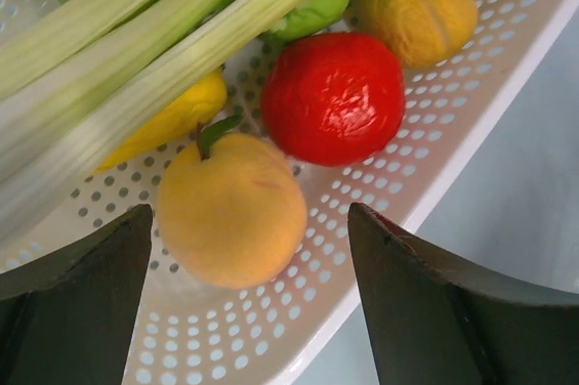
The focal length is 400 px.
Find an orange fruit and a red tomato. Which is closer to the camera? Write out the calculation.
Orange fruit: pixel (231, 214), depth ≈ 17.9 cm
Red tomato: pixel (333, 96), depth ≈ 20.1 cm
Comparison: 17.9 < 20.1
Closer: orange fruit
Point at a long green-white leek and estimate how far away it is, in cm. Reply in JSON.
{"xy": [128, 71], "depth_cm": 15.2}
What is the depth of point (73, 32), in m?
0.144
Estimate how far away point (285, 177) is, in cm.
19.4
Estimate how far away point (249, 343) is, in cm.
19.9
